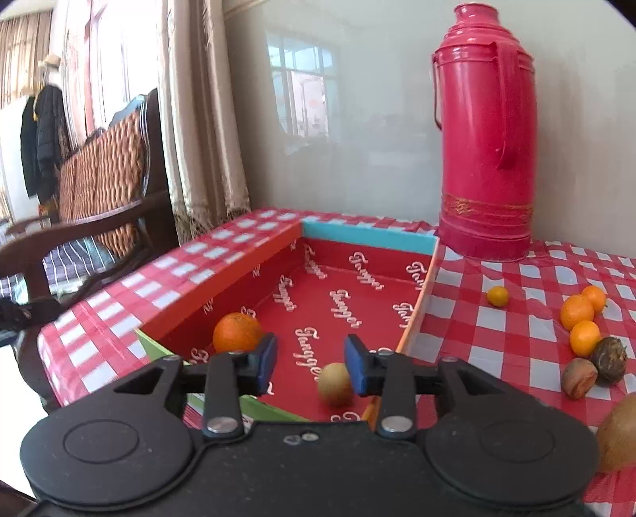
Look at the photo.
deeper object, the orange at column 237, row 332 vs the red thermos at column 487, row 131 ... red thermos
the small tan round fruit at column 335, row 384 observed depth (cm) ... 17.9
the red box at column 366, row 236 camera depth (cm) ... 32.5
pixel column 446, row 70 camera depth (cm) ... 28.8
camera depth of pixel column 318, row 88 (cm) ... 52.2
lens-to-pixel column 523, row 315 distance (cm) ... 23.9
